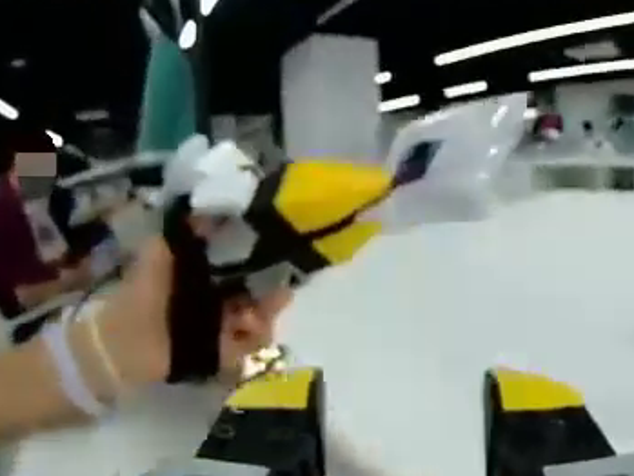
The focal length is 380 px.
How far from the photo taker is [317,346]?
0.30 meters

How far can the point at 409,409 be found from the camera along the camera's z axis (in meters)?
0.20

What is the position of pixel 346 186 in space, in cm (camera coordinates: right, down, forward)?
(1.2, -2.1, 15.5)

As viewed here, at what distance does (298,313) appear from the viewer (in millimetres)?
375

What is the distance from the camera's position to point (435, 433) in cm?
17.6

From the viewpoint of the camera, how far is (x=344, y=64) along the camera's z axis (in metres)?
4.46

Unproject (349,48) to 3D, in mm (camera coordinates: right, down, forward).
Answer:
(325, -2363, 4415)

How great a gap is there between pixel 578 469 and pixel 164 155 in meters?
0.81

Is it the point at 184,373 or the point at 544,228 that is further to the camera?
the point at 544,228

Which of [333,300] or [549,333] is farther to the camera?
[333,300]

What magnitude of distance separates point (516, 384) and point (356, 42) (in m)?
4.97

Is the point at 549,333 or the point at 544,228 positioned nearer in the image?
the point at 549,333

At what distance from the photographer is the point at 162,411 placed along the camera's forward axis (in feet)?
0.74

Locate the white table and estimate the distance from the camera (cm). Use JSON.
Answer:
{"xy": [611, 317], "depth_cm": 23.5}

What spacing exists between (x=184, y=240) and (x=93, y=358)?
105mm

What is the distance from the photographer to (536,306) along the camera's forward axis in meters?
0.29

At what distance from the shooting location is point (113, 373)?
0.711 feet

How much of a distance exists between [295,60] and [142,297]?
5.00 m
